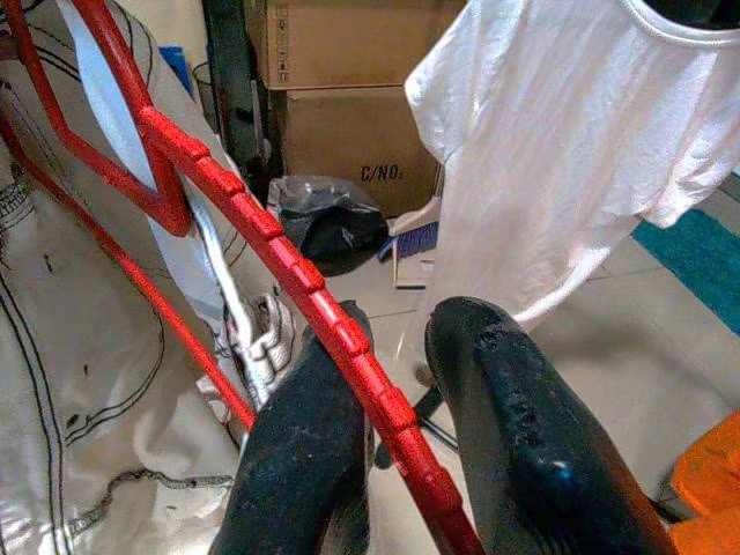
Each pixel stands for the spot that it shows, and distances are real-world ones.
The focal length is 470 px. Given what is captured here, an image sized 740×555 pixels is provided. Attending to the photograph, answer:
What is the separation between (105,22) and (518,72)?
0.46 metres

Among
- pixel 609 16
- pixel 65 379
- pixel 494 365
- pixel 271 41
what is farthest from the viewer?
pixel 271 41

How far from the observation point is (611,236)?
60.0 cm

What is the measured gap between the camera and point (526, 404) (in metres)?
0.06

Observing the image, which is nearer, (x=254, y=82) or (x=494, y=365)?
(x=494, y=365)

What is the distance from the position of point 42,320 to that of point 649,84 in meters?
0.56

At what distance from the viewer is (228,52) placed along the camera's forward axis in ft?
3.49

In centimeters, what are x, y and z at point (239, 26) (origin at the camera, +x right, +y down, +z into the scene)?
(-27.7, -54.3, 102.0)

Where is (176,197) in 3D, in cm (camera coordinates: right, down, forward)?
(-4.6, -1.8, 11.2)

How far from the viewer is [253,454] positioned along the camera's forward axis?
0.199ft

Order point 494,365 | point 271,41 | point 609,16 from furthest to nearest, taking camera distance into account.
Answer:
point 271,41 → point 609,16 → point 494,365

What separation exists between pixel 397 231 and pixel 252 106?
1.575ft

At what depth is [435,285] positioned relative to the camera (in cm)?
67.4

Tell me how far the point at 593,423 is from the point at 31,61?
18.6 centimetres

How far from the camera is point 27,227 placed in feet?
0.63

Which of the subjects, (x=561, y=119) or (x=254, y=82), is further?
(x=254, y=82)

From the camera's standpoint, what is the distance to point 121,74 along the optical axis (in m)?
0.10

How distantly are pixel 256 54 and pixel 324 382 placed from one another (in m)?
1.13

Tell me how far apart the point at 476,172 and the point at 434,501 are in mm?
517

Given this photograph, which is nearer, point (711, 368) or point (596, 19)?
point (596, 19)

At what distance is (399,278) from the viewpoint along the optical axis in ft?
3.65

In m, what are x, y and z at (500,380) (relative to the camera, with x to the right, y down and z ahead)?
(0.019, 0.016, 0.067)

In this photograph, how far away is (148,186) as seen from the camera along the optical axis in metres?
0.12
